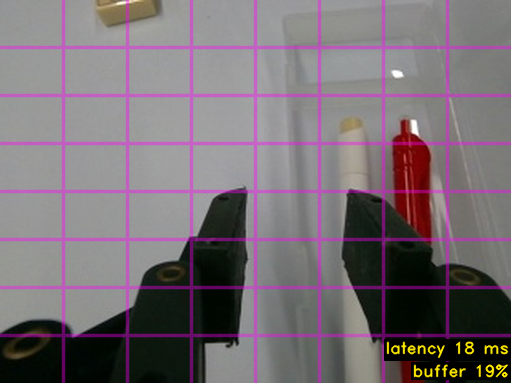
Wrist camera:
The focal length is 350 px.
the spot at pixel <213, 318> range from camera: 3 inches
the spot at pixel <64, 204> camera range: 7 inches
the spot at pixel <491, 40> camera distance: 7 inches
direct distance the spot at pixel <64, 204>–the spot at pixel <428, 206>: 7 inches
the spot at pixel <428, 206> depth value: 6 inches
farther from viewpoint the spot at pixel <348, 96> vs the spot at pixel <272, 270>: The spot at pixel <348, 96>
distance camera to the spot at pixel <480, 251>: 6 inches
